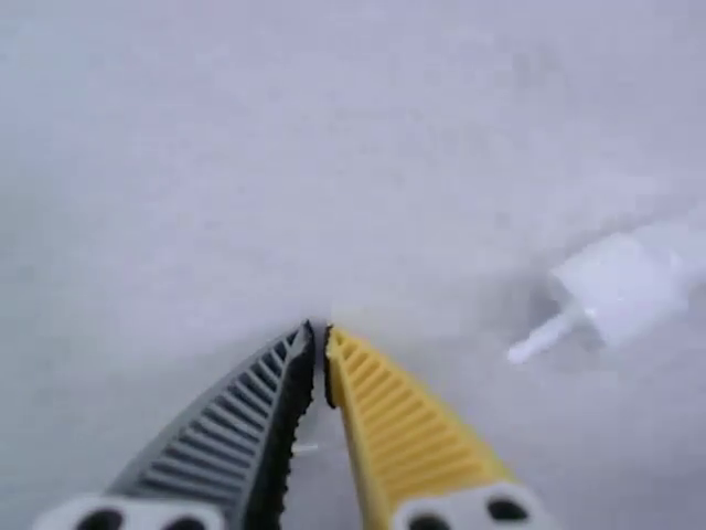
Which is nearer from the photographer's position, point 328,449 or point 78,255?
point 78,255

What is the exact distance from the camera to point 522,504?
0.079 metres

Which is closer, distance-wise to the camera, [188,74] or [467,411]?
[188,74]

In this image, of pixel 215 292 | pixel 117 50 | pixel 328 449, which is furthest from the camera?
pixel 328 449

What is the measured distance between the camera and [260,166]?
109 millimetres

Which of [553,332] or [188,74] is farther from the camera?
[553,332]

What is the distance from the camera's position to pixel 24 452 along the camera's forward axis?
5.15 inches

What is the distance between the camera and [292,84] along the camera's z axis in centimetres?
10.3

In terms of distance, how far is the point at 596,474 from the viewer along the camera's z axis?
15.1 cm

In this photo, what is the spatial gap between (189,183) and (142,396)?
0.192 feet

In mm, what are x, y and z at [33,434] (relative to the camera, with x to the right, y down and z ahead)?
(-83, 44, 129)

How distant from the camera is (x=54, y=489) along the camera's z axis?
5.36 inches

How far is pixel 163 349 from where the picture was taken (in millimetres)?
124

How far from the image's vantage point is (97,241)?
0.111 meters

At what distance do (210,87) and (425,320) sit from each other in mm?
75

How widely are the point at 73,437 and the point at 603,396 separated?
0.476 ft

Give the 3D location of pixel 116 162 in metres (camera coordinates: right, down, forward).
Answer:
(-0.050, -0.021, 0.105)

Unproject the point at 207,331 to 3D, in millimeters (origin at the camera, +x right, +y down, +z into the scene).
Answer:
(-36, 17, 123)

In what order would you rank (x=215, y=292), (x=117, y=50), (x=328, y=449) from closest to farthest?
(x=117, y=50)
(x=215, y=292)
(x=328, y=449)

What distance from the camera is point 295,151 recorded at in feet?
0.355

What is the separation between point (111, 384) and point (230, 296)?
0.039m

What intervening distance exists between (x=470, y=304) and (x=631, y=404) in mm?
60

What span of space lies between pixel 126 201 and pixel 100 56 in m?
0.029
